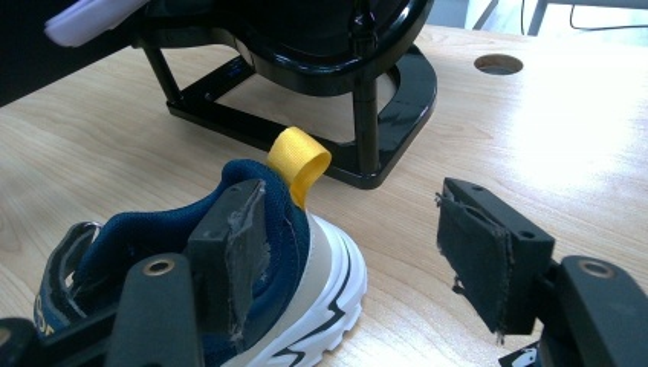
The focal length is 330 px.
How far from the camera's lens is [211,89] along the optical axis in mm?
384

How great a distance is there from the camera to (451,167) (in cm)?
26.6

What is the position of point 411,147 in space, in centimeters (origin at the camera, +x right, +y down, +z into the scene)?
(7.7, -3.1, 28.8)

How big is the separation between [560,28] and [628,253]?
2007mm

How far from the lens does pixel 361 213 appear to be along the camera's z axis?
0.24 metres

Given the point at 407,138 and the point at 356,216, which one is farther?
the point at 407,138

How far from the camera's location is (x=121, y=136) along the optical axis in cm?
35.8

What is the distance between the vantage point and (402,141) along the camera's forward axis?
0.911 ft

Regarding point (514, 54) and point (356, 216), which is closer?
point (356, 216)

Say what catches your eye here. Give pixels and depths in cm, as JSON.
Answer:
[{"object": "wooden table", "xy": [474, 153], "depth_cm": 27.4}]

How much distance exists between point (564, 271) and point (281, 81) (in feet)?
0.61

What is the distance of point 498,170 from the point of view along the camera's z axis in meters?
0.26

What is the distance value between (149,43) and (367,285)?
26.8cm

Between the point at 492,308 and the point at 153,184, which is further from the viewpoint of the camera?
the point at 153,184

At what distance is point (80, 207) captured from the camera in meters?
0.29

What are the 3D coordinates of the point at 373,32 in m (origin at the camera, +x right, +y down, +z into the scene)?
(0.028, -0.083, 0.183)

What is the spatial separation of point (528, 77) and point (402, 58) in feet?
0.42

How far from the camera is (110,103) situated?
16.40 inches
